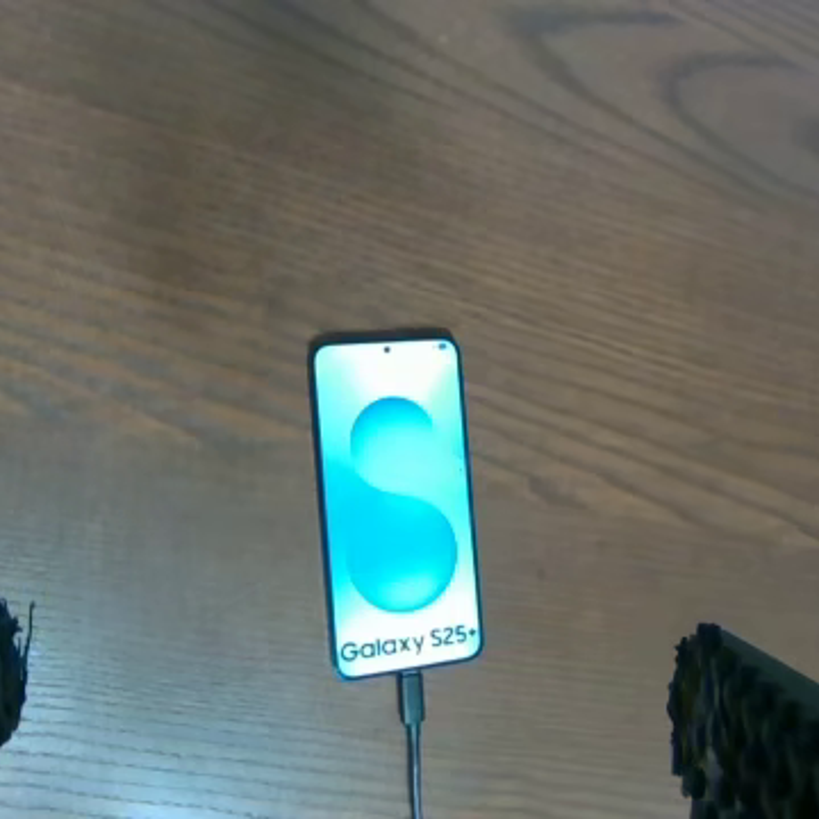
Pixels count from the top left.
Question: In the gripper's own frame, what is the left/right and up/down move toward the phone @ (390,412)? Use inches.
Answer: You'd move 0.8 in to the right and 3.3 in down.

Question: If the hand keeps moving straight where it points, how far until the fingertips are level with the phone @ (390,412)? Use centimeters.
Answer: 24.7 cm.

